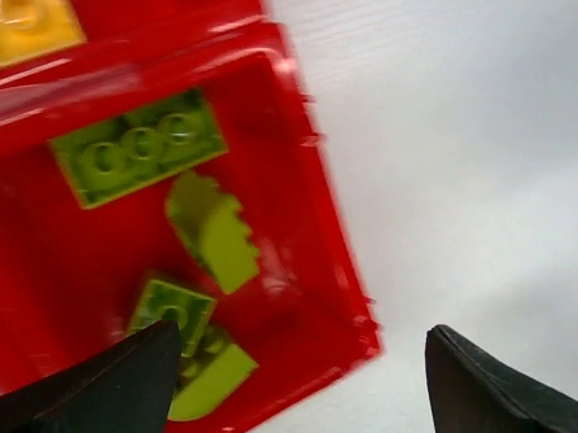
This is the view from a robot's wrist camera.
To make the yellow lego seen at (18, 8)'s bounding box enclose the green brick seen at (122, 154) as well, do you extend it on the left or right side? right
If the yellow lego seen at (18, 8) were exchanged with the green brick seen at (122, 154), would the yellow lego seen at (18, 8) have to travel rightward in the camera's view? yes
